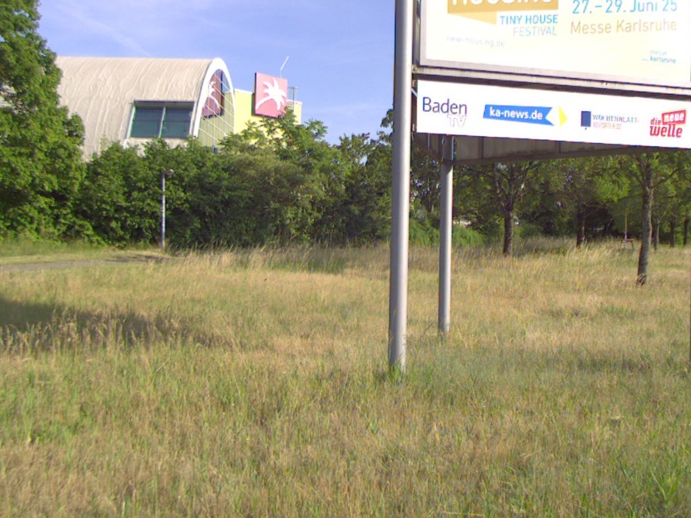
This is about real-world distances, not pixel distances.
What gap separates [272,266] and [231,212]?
1373 centimetres

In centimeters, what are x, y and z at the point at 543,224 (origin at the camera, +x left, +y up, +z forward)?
(-1943, 330, 6550)

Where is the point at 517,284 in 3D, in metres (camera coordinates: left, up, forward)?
(-4.81, -0.68, 18.71)

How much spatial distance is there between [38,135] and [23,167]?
132 centimetres

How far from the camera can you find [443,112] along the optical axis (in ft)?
19.7

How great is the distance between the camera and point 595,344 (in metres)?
8.29

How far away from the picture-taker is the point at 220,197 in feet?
101

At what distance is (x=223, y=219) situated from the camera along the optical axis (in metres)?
32.9

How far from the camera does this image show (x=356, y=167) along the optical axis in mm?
41021

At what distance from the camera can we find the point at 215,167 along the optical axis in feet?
105

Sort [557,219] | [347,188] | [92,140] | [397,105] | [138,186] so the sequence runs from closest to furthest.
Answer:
[397,105] → [138,186] → [347,188] → [92,140] → [557,219]

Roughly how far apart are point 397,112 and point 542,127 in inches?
57.2

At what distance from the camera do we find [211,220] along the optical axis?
31.7 meters

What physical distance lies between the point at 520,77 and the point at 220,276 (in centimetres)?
1153

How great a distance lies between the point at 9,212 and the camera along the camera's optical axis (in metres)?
27.1

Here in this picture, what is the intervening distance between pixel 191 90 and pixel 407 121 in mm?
48654

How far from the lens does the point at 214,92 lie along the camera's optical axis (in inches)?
2644

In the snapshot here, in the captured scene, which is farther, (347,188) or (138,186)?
(347,188)

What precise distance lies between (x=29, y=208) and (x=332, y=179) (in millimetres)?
17532

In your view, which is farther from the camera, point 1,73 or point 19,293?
point 1,73

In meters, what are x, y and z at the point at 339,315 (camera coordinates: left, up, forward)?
(0.10, -0.93, 11.43)

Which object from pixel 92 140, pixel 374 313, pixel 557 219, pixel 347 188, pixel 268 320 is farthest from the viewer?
pixel 557 219

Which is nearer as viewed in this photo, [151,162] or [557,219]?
[151,162]
